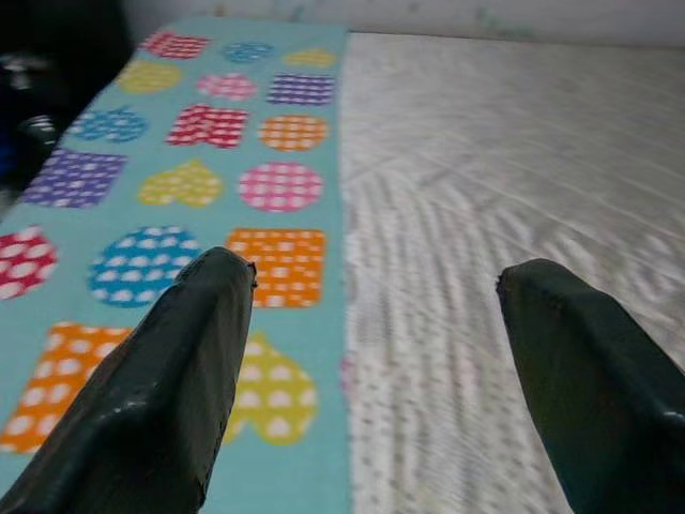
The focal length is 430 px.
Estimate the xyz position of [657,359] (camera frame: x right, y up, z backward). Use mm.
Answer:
(45, -15, -63)

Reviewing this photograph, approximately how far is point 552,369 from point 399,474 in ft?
1.150

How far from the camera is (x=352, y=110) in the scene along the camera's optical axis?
2.813 ft

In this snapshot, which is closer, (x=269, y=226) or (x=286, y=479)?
(x=286, y=479)

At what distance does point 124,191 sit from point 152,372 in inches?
26.26

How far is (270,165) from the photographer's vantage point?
0.709 metres

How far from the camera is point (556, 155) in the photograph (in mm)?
775

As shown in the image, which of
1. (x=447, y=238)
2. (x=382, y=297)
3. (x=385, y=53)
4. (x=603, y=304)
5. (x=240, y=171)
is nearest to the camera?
(x=603, y=304)

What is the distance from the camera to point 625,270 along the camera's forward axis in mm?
576

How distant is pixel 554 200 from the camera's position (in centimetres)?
67.8

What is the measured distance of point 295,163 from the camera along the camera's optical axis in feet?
2.353

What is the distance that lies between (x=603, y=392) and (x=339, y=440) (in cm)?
36.9

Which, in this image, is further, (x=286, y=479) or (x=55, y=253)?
(x=55, y=253)

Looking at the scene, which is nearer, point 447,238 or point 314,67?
point 447,238

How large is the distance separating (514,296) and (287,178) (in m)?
0.618

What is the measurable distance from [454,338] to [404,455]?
144 millimetres

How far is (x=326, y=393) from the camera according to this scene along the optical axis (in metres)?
0.433

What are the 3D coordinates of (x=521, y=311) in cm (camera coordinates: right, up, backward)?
(3.8, -1.2, -9.2)

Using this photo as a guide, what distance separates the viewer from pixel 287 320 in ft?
1.624

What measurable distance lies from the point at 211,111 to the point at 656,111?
0.909 meters

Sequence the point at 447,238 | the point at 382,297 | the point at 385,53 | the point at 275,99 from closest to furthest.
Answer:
the point at 382,297 → the point at 447,238 → the point at 275,99 → the point at 385,53

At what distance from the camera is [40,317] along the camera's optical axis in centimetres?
48.5

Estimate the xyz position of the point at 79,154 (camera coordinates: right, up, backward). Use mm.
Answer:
(-418, 163, -704)
